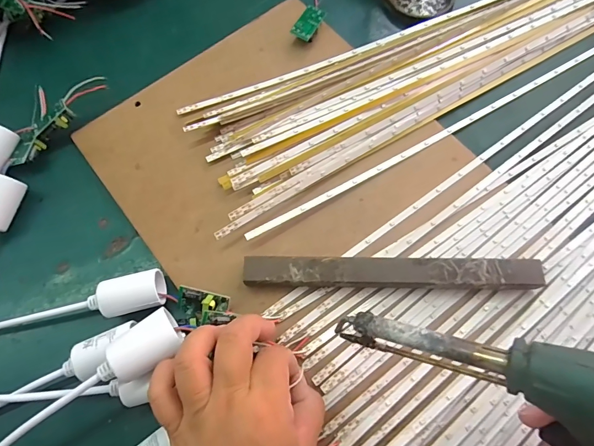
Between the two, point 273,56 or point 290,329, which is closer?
point 290,329

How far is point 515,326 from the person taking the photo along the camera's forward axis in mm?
278

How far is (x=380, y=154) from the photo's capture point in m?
0.325

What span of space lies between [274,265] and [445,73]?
0.772ft

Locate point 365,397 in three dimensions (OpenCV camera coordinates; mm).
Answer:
(48, 123, 266)

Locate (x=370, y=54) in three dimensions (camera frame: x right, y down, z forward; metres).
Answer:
(0.069, -0.158, 0.353)

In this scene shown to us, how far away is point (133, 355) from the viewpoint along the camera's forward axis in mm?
232

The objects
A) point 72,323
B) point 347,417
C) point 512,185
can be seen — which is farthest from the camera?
point 512,185

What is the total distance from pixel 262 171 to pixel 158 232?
0.099 m

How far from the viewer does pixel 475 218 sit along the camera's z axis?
309 mm

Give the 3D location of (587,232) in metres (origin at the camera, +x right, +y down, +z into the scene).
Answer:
(0.229, 0.007, 0.301)

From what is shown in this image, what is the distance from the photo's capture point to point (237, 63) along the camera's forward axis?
14.13 inches

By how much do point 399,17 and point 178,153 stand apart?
9.99 inches

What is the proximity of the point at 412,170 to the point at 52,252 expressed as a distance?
1.014 feet

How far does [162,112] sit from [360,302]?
243 millimetres

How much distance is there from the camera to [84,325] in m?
0.287

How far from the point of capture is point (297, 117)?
332 millimetres

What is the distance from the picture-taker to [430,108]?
33.7cm

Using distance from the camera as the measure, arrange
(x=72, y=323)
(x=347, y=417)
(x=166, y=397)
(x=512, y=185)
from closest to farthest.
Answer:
(x=166, y=397) < (x=347, y=417) < (x=72, y=323) < (x=512, y=185)

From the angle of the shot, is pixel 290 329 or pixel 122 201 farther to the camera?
pixel 122 201

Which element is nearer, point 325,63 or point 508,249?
point 508,249

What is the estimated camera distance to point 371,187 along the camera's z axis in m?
0.321

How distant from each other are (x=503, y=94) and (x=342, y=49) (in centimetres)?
15.4
